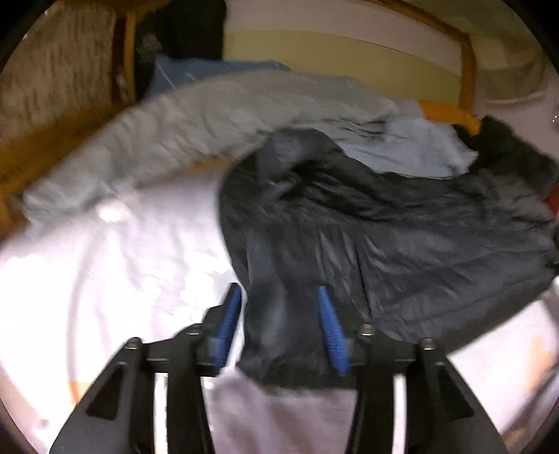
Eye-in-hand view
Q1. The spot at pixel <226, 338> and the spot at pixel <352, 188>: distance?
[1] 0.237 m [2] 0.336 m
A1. [1]

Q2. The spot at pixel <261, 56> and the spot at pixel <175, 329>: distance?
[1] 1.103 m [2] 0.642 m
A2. [1]

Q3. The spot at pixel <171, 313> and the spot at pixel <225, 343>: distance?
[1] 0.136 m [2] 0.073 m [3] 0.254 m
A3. [1]

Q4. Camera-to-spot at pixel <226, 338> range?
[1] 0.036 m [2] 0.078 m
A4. [2]

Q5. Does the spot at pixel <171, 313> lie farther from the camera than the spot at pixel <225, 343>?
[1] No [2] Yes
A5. [2]

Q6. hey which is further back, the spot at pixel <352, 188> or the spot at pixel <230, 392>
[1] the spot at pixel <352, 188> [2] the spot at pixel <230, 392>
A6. [1]

